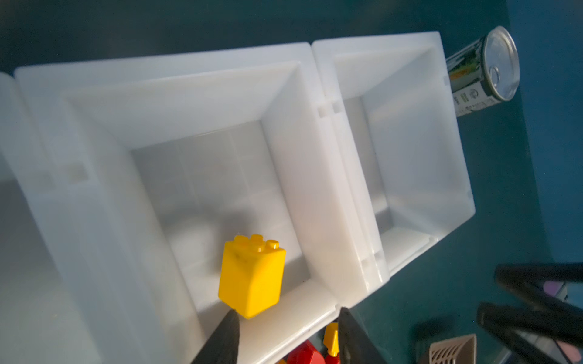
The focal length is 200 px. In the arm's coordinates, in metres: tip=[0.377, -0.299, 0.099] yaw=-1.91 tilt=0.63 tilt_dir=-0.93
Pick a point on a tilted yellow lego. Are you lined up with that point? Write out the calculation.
Tilted yellow lego: pixel (252, 277)
Spot straight below the gripper: (260, 280)
Gap right in the image ≈ -0.006 m
Gap up in the image ≈ 0.003 m
Image right, in the arm's axes = (cos(yaw), sin(yaw)) = (cos(-1.91), sin(-1.91)) = (-0.333, -0.943)
Image up, in the arm's axes = (-sin(yaw), cos(yaw)) = (0.943, -0.333)
Move = gap right × image right + gap up × image up = -0.006 × (-0.333, -0.943) + 0.003 × (0.943, -0.333) = (0.005, 0.005) m
New position = tip + move = (0.377, -0.299) + (0.005, 0.005) = (0.382, -0.294) m
Distance to move = √(0.005² + 0.005²) = 0.007 m
Lined up (within 0.02 m)? 0.007 < 0.02, so yes
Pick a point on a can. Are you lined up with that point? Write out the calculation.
Can: pixel (483, 69)
Spot straight below the gripper: (260, 280)
Gap right in the image ≈ 0.240 m
Gap up in the image ≈ 0.184 m
Image right, in the arm's axes = (cos(yaw), sin(yaw)) = (cos(-1.91), sin(-1.91)) = (-0.333, -0.943)
Image up, in the arm's axes = (-sin(yaw), cos(yaw)) = (0.943, -0.333)
Move = gap right × image right + gap up × image up = 0.240 × (-0.333, -0.943) + 0.184 × (0.943, -0.333) = (0.094, -0.288) m
New position = tip + move = (0.377, -0.299) + (0.094, -0.288) = (0.471, -0.587) m
Distance to move = √(0.094² + (-0.288)²) = 0.303 m
Lined up (within 0.02 m)? 0.303 ≥ 0.02, so no
